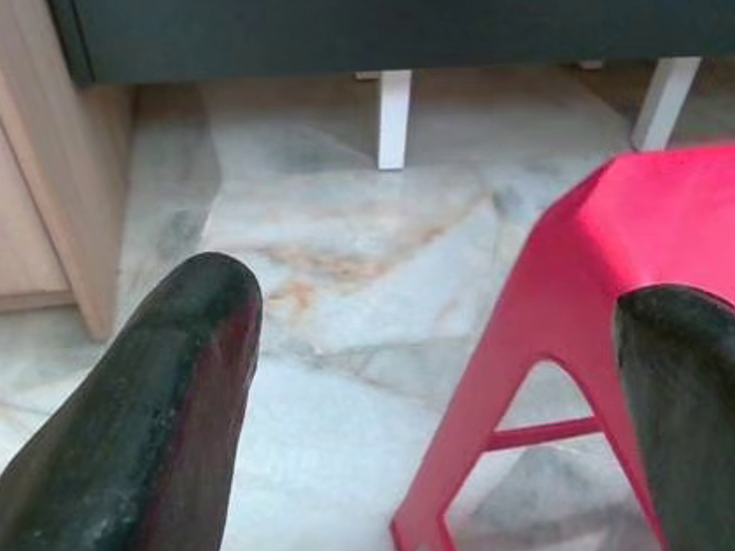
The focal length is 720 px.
1. The point at (329, 541) — depth, in m?
0.665 metres
2. The point at (690, 270) — depth, in m?
0.286 metres
3. The point at (280, 415) — depth, in m?
0.753 metres
4. The point at (482, 376) — depth, in m?
0.439 metres
5. The point at (615, 139) — depth, in m?
1.109 metres
6. The point at (560, 301) — depth, in m?
0.332 metres
7. From this vantage point, how far off is the point at (128, 259), in m?
0.897 metres
